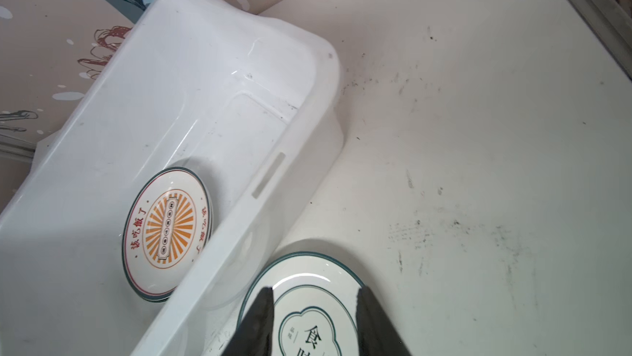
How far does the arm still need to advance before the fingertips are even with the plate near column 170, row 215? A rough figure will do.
roughly 0.25 m
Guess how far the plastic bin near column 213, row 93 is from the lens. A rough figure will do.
roughly 0.44 m
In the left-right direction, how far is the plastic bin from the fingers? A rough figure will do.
0.18 m to the left
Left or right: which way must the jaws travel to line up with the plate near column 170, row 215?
left
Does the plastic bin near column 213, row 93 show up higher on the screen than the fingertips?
yes
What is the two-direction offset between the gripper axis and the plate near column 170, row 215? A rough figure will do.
0.23 m to the left, 0.16 m down
